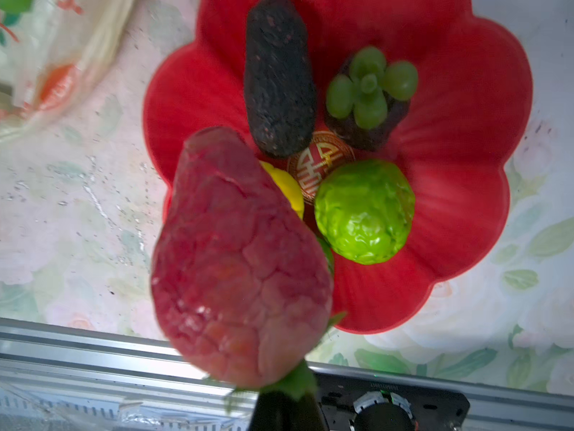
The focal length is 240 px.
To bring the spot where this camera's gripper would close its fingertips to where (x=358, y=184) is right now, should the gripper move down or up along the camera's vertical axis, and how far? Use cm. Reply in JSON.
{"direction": "up", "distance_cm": 7.3}

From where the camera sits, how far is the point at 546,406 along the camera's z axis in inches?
11.17

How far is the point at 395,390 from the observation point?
27.7 centimetres

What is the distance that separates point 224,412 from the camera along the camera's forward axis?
11.46 inches

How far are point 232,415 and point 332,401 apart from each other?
0.415 feet

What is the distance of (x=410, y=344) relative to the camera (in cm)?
26.4

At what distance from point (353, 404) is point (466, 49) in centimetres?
32.3

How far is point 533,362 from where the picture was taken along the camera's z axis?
268mm

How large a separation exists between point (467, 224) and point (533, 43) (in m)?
0.139

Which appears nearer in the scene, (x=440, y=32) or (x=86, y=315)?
(x=440, y=32)

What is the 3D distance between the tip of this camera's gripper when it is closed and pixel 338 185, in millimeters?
117

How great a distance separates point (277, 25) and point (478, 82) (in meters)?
0.134

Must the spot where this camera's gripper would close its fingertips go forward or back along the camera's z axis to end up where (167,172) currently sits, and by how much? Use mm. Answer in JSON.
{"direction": "forward", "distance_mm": 78}

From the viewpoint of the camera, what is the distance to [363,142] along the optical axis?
0.172m

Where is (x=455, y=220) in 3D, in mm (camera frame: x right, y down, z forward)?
(132, 4, 195)

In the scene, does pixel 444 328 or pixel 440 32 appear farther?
pixel 444 328

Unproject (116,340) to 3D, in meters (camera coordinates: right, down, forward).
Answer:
(-0.199, 0.135, 0.270)

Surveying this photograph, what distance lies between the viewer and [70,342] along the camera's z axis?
272 mm

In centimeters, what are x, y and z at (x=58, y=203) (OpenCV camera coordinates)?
(-22.4, -1.1, 23.0)

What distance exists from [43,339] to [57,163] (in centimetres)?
20.2

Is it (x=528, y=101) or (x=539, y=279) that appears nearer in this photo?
(x=528, y=101)

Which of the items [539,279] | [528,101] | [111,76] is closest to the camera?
[528,101]

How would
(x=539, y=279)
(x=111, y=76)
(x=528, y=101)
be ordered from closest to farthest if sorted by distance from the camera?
(x=528, y=101)
(x=111, y=76)
(x=539, y=279)

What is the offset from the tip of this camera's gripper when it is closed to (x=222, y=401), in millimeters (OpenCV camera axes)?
(-77, 160, 194)

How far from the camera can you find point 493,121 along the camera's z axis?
16.7 cm

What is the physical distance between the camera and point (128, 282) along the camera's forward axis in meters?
0.251

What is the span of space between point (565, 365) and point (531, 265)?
13.0cm
